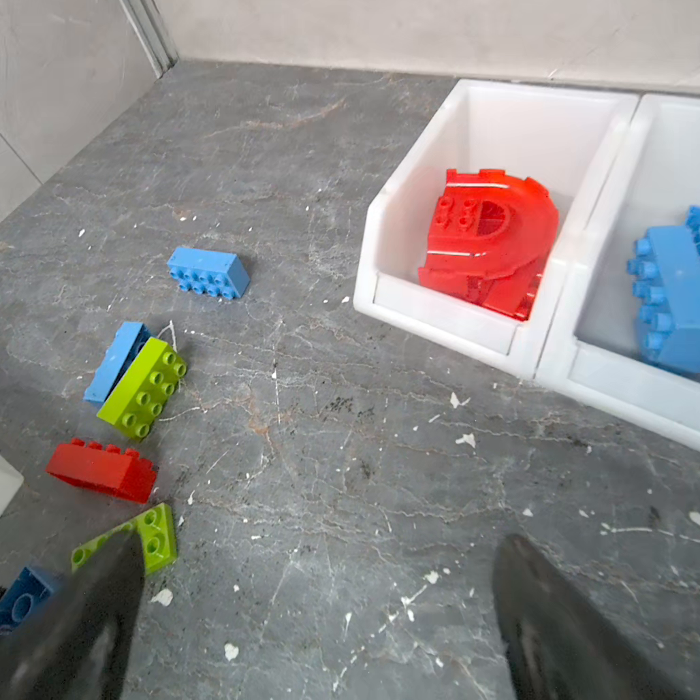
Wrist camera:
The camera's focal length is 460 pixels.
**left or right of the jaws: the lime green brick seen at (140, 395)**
left

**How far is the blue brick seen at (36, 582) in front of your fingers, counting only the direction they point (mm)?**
115

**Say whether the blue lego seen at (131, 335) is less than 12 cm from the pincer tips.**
Nope

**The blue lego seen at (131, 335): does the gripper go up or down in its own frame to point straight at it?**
down

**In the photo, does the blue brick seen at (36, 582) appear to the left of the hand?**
Yep

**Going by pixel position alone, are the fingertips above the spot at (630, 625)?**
Yep

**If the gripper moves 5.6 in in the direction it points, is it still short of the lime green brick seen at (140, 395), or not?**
Yep

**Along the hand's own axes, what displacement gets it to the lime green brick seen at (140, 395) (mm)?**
122 left, 117 down, 195 forward

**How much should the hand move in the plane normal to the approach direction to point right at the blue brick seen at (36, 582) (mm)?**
170 left, 187 down

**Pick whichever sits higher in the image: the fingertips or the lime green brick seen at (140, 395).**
The lime green brick seen at (140, 395)

